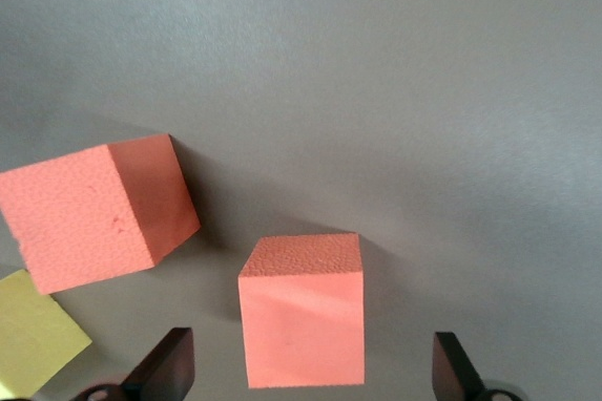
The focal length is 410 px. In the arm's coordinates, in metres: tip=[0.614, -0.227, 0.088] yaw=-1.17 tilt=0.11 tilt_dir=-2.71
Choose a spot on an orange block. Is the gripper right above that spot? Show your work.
Orange block: pixel (302, 311)
Going straight down, the gripper lands at: (317, 314)
Error right in the picture: about -0.007 m
Error up in the picture: about 0.001 m
Picture right, in the arm's axes = (cos(yaw), sin(yaw)) = (cos(-1.17), sin(-1.17)) = (0.390, -0.921)
Picture up, in the arm's axes = (-sin(yaw), cos(yaw)) = (0.921, 0.390)
Move = error right * picture right + error up * picture up = -0.007 * (0.390, -0.921) + 0.001 * (0.921, 0.390) = (-0.002, 0.007) m
Target = tip + move = (0.614, -0.227) + (-0.002, 0.007) = (0.612, -0.220) m
Length of the move = sqrt((-0.002)^2 + 0.007^2) = 0.007 m
Lined up (within 0.02 m)? 0.007 < 0.02, so yes
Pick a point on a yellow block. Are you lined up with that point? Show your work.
Yellow block: pixel (32, 337)
Going straight down, the gripper lands at: (317, 314)
Error right in the picture: about -0.169 m
Error up in the picture: about -0.030 m
Picture right, in the arm's axes = (cos(yaw), sin(yaw)) = (cos(-1.17), sin(-1.17)) = (0.390, -0.921)
Picture up, in the arm's axes = (-sin(yaw), cos(yaw)) = (0.921, 0.390)
Move = error right * picture right + error up * picture up = -0.169 * (0.390, -0.921) + (-0.030) * (0.921, 0.390) = (-0.094, 0.144) m
Target = tip + move = (0.614, -0.227) + (-0.094, 0.144) = (0.520, -0.083) m
Length of the move = sqrt((-0.094)^2 + 0.144^2) = 0.172 m
Lined up (within 0.02 m)? 0.172 >= 0.02, so no
